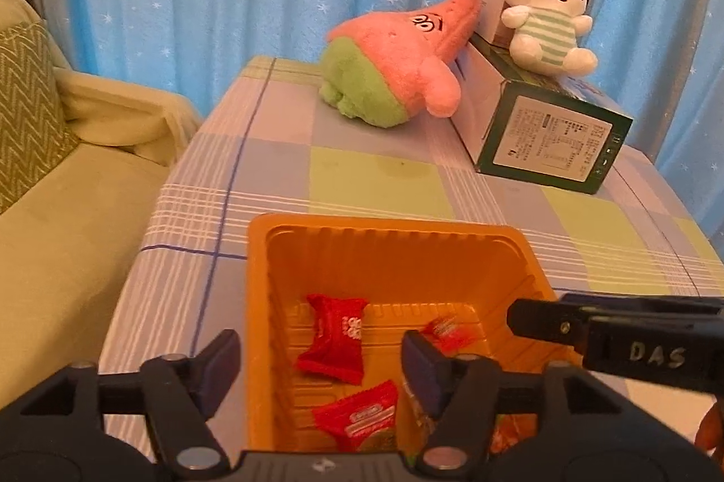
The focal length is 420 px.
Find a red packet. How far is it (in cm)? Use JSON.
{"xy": [334, 351], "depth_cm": 26.3}
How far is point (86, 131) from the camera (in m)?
0.949
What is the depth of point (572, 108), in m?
0.415
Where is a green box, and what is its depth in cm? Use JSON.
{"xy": [522, 125], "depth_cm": 43.4}
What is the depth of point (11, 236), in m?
0.711
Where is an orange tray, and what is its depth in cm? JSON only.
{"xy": [416, 272], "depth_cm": 30.9}
